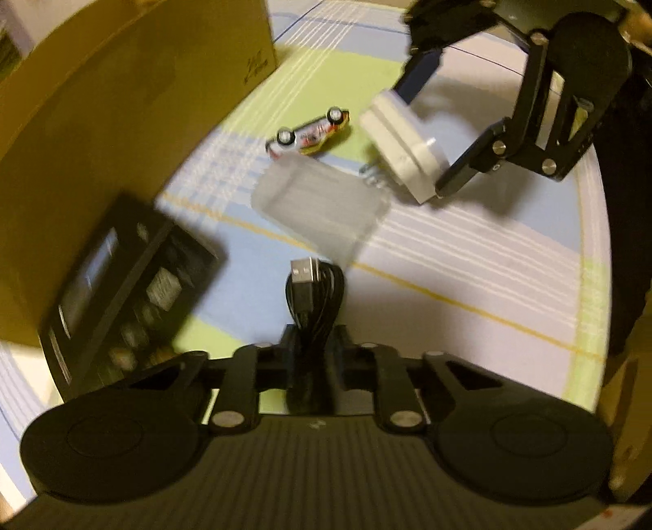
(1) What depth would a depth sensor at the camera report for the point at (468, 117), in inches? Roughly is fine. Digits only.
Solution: 9
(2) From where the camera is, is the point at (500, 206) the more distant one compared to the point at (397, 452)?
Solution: yes
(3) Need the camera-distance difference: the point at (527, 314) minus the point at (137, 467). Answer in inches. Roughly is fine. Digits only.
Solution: 5
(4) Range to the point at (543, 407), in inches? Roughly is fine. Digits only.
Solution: 2
